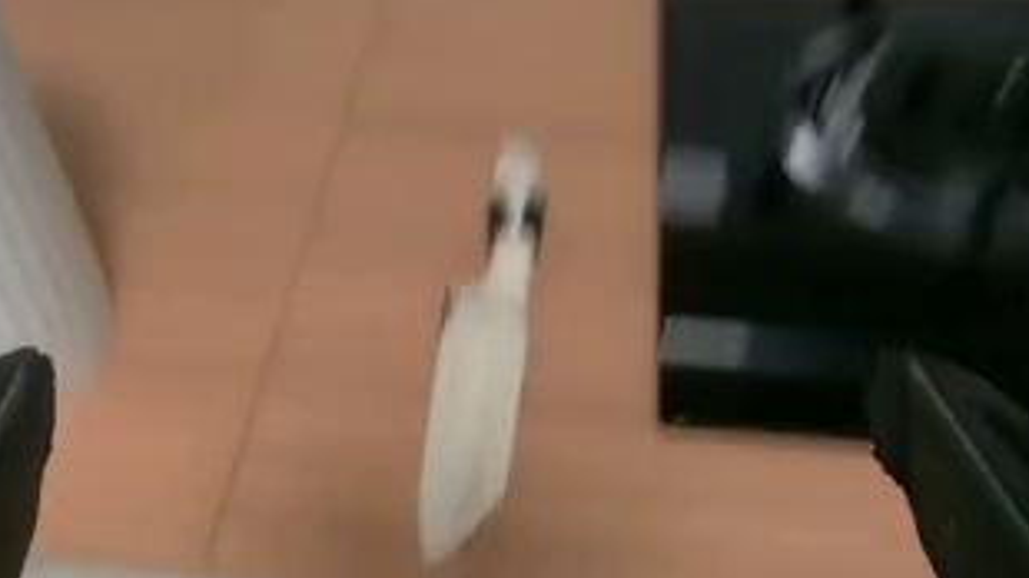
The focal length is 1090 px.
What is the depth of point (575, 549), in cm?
42.5
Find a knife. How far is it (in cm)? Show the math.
Location: (482, 390)
Edges: (440, 346), (526, 359)
Size in pixels = √((526 − 440)² + (359 − 346)²) = 87 px
Physical size ≈ 3.8 cm
Depth = focal length × physical size ÷ size in pixels = 1090 × 3.8 ÷ 87 = 47.6 cm
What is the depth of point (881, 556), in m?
0.409
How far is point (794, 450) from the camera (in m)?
0.442
